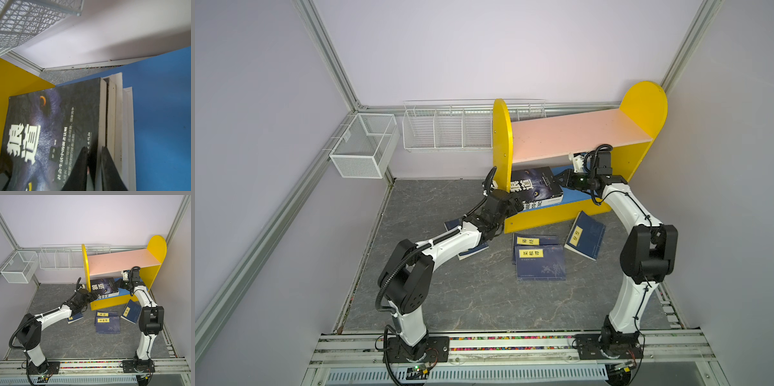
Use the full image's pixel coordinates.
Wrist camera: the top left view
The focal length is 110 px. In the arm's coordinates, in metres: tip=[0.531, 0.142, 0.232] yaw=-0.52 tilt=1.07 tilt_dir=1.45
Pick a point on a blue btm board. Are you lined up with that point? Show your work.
Blue btm board: pixel (187, 107)
Going straight down, the gripper lands at: (122, 152)
Offset right in the picture ≈ 0.084 m
Offset up in the picture ≈ 0.043 m
Picture right, in the arm's axes = (cos(yaw), sin(yaw)) = (cos(-0.52), sin(-0.52)) = (0.868, -0.497)
Picture up, in the arm's axes = (-sin(yaw), cos(yaw)) = (0.497, 0.868)
Move = offset right * picture right + offset up * picture up = 0.084 * (0.868, -0.497) + 0.043 * (0.497, 0.868) = (0.094, -0.004) m
New position = tip + move = (0.531, 0.142) + (0.094, -0.004) = (0.625, 0.138) m
Length of the move = sqrt(0.094^2 + (-0.004)^2) = 0.094 m
Lined up (within 0.02 m)? 0.094 >= 0.02, so no
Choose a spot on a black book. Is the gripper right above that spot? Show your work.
Black book: pixel (54, 123)
Going straight down, the gripper lands at: (122, 152)
Offset right in the picture ≈ -0.051 m
Offset up in the picture ≈ 0.029 m
Picture right, in the arm's axes = (cos(yaw), sin(yaw)) = (cos(-0.52), sin(-0.52)) = (0.868, -0.497)
Picture up, in the arm's axes = (-sin(yaw), cos(yaw)) = (0.497, 0.868)
Move = offset right * picture right + offset up * picture up = -0.051 * (0.868, -0.497) + 0.029 * (0.497, 0.868) = (-0.030, 0.051) m
New position = tip + move = (0.531, 0.142) + (-0.030, 0.051) = (0.501, 0.193) m
Length of the move = sqrt((-0.030)^2 + 0.051^2) = 0.059 m
Lined up (within 0.02 m)? 0.059 >= 0.02, so no
